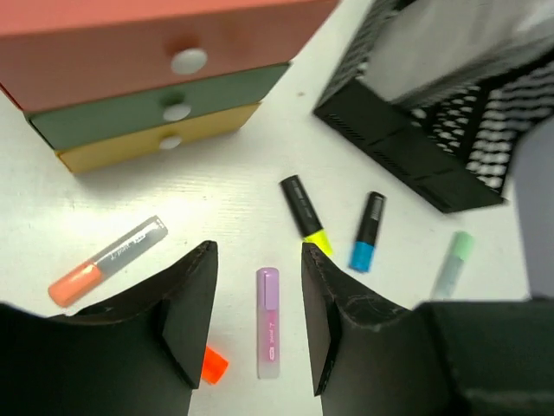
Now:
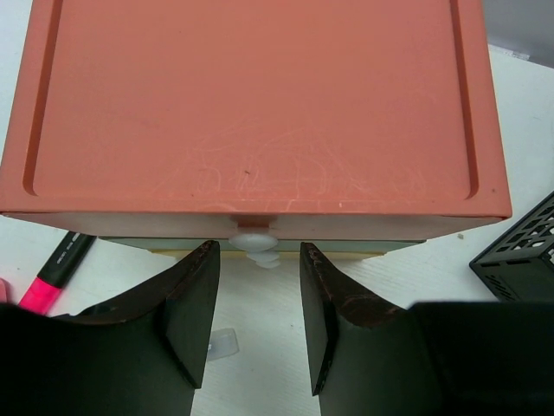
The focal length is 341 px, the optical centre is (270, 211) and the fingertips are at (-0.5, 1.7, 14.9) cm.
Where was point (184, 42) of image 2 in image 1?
out of view
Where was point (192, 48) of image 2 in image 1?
out of view
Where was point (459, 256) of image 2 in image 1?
[303, 107]
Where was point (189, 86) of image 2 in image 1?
out of view
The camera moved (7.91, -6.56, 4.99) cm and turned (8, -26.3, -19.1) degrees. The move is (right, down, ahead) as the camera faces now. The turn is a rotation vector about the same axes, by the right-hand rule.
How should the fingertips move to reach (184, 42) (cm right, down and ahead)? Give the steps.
Same point in image 1: out of view, so can't triangulate
Depth: about 13.4 cm
Right of the camera = (x - centre x) * depth / focal length = (184 - 270) * 13.4 / 341 = -3.4 cm
Down from the camera = (y - centre y) * depth / focal length = (42 - 211) * 13.4 / 341 = -6.6 cm
Offset = (right, down, depth) - fingertips = (-3.4, -6.6, 13.4) - (-0.5, 1.7, 14.9) = (-2.9, -8.3, -1.5) cm
Would closing now pinch that exact spot? no
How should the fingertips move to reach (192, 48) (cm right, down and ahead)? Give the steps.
Same point in image 1: out of view, so can't triangulate
Depth: about 13.4 cm
Right of the camera = (x - centre x) * depth / focal length = (192 - 270) * 13.4 / 341 = -3.1 cm
Down from the camera = (y - centre y) * depth / focal length = (48 - 211) * 13.4 / 341 = -6.4 cm
Offset = (right, down, depth) - fingertips = (-3.1, -6.4, 13.4) - (-0.5, 1.7, 14.9) = (-2.6, -8.1, -1.5) cm
Would closing now pinch that exact spot? no
